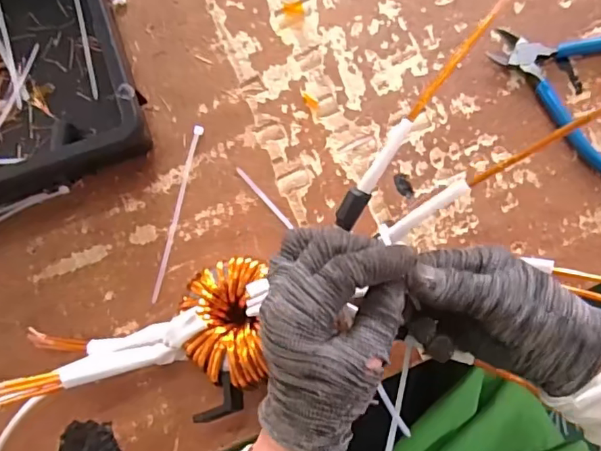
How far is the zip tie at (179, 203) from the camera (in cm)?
41.7
